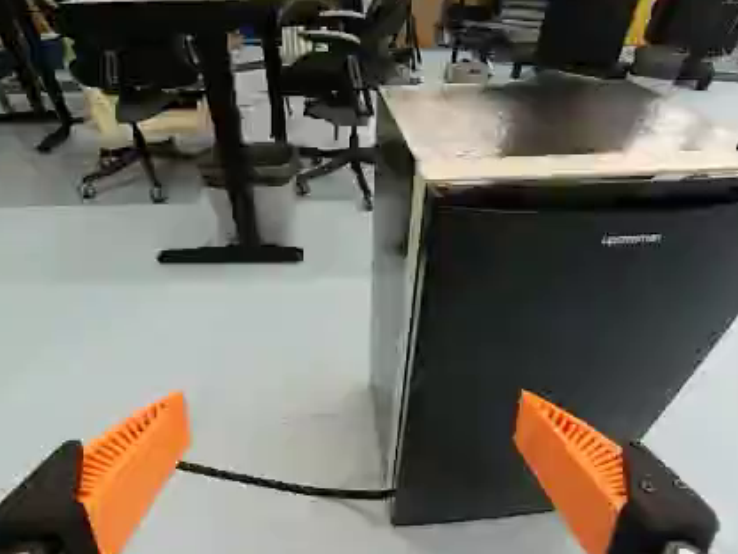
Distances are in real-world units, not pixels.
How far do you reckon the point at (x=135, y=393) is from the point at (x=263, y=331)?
around 40.9 cm
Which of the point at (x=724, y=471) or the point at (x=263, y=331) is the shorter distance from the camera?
the point at (x=724, y=471)
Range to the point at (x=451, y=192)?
around 45.1 cm
